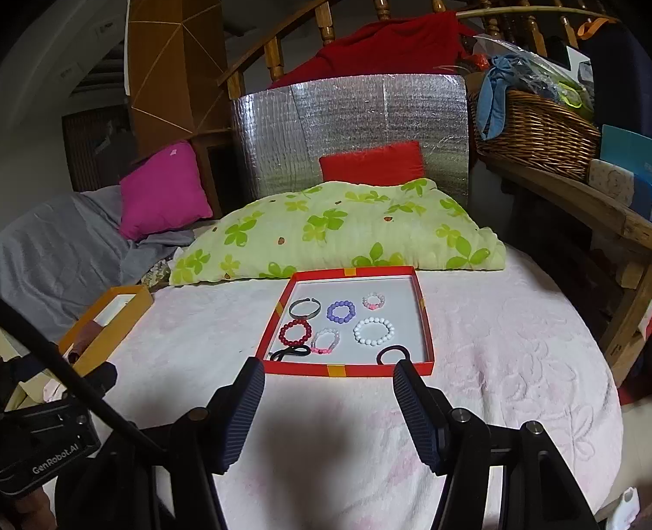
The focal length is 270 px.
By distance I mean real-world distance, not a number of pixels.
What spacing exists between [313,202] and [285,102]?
60.1 cm

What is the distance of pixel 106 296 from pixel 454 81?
56.34 inches

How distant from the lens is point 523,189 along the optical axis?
2.948 feet

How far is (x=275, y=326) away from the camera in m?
0.471

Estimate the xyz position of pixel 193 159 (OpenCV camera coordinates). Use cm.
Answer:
(-53.1, -43.7, 92.1)

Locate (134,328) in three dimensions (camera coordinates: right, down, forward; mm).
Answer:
(-505, 152, 552)

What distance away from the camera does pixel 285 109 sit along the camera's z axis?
39.64 inches

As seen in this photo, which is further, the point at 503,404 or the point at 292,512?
the point at 503,404

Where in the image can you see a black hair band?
[394,355]

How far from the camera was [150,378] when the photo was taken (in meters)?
0.392

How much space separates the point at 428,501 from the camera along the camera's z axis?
0.186 metres

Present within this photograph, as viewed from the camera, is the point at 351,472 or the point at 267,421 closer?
the point at 351,472

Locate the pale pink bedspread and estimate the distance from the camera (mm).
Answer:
(495, 377), 311 mm

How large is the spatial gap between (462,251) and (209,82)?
1253mm

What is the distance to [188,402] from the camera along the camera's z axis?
1.128 ft

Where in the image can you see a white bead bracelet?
(374,331)

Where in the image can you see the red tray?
(343, 370)

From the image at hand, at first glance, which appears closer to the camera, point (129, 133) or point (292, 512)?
point (292, 512)

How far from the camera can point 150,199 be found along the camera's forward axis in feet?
2.715

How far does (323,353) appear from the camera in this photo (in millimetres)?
405

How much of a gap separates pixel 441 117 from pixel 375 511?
1.166 meters
